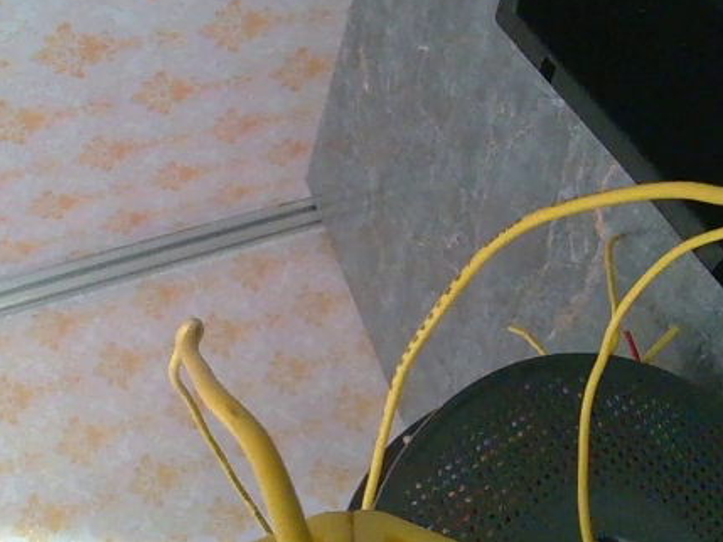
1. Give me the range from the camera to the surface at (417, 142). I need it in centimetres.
It's about 50.6 centimetres away.
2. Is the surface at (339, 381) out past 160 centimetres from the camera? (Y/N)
N.
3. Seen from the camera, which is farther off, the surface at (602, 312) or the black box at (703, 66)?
the surface at (602, 312)
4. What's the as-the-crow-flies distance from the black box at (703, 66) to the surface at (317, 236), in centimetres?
approx 68.6 centimetres
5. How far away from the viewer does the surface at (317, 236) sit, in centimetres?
It's roughly 88.6 centimetres from the lens.
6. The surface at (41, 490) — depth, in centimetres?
I'd say 70.9 centimetres.
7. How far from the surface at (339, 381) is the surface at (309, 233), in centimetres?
The distance is about 20.3 centimetres.
